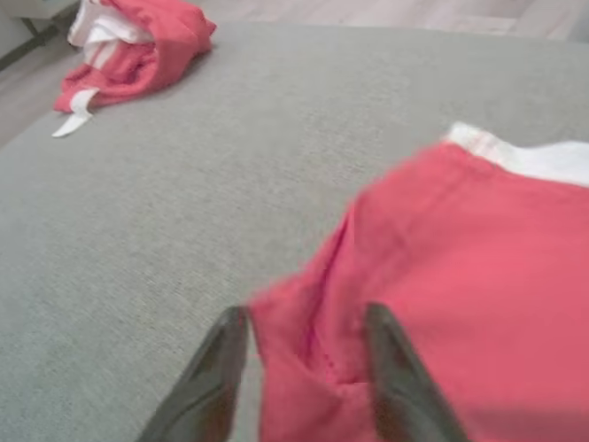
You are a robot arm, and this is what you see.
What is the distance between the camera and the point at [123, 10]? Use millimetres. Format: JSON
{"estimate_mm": 413}
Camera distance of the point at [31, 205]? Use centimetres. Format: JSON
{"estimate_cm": 33.5}
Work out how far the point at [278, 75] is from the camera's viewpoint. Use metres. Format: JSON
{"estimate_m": 0.358}
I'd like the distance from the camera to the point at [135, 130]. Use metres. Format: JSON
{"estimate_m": 0.361}
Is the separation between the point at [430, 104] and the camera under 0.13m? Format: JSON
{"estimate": false}
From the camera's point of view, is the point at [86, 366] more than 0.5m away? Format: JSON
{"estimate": false}
